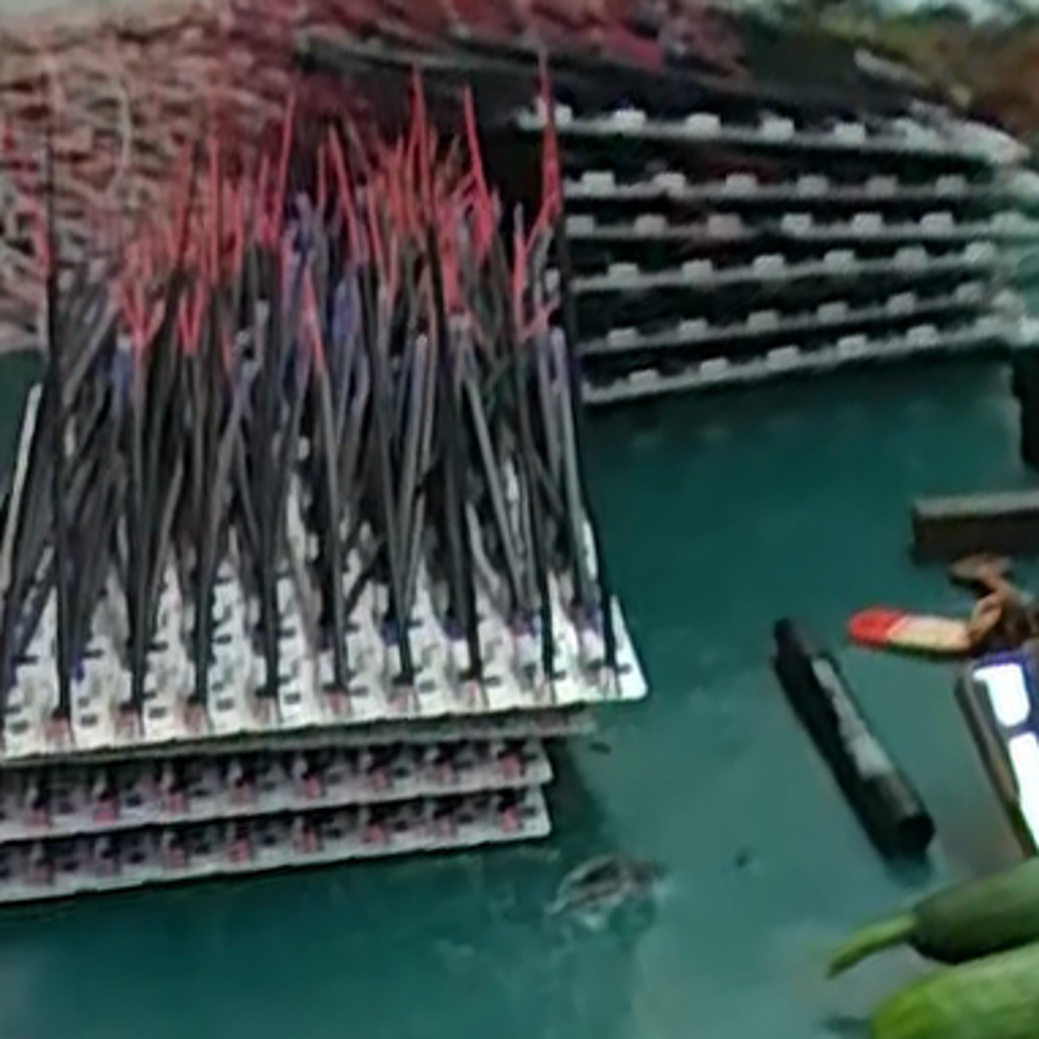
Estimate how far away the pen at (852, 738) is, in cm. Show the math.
Opposite edges: (773, 622), (921, 858)
Physical size parallel to the image plane: about 8.8 cm
Apparent size = sqrt((921 - 773)^2 + (858 - 622)^2) = 279 px
Focal length: about 1850 px
Depth = focal length * physical size / apparent size = 1850 * 8.8 / 279 = 58.4 cm
